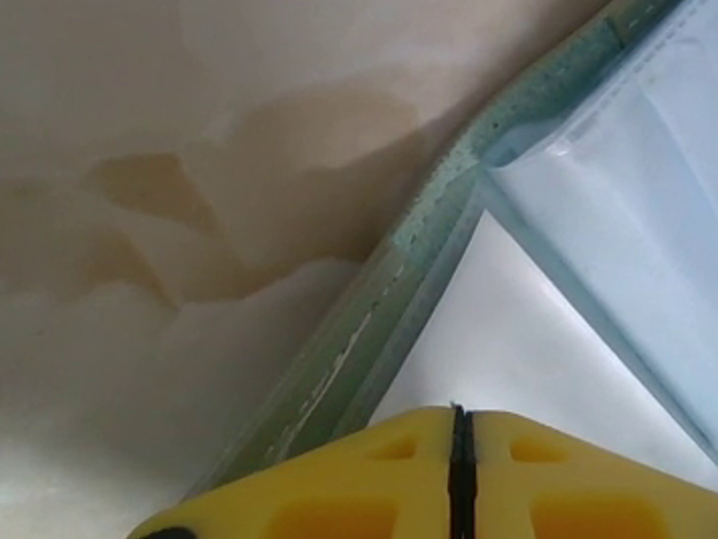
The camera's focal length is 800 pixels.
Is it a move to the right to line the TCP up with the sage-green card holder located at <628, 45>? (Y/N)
Y
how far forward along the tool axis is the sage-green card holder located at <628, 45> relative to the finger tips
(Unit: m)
0.036 metres or so.
